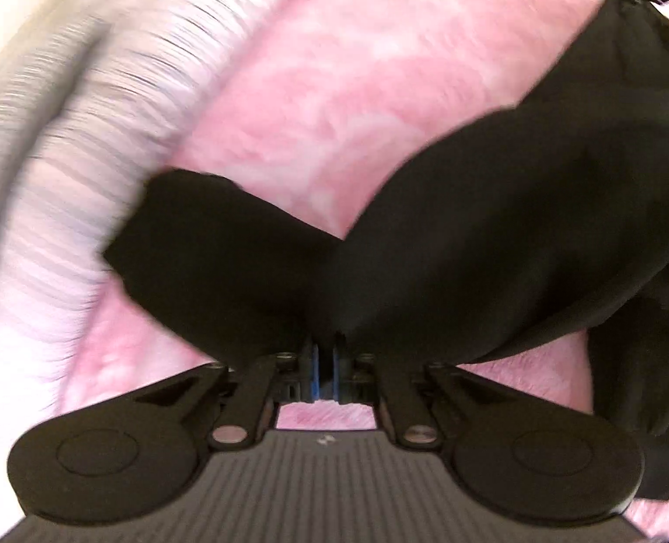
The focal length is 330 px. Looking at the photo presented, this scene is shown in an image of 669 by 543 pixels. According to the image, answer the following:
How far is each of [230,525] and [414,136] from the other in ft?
0.795

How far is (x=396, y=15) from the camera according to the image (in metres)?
0.263

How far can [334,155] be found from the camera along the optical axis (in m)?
0.231

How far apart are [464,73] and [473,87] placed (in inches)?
0.80

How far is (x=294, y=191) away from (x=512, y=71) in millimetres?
226

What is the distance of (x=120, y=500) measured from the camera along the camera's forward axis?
1.42 inches

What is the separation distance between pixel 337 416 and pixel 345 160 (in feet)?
0.573

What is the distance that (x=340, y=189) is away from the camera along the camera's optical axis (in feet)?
0.728

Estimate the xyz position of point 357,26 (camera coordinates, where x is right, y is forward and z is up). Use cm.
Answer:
(2.6, 27.1, 25.9)

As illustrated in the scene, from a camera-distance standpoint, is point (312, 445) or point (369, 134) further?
point (369, 134)

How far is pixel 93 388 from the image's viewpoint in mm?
230

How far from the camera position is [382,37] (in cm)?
25.9

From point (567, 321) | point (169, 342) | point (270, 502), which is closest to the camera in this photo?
point (270, 502)

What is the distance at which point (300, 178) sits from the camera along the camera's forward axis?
23.1cm

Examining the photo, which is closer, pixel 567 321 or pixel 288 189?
pixel 567 321

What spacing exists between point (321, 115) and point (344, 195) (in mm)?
81

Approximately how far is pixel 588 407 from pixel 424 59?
0.305 m

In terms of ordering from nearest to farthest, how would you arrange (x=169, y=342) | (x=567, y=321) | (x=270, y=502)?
(x=270, y=502), (x=567, y=321), (x=169, y=342)

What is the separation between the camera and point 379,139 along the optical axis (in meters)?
0.226

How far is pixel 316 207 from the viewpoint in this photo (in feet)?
0.729

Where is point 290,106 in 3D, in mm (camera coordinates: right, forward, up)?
(-38, 256, 144)

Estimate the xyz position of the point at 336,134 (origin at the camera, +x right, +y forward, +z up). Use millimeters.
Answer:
(2, 235, 106)

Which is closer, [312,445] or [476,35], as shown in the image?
[312,445]
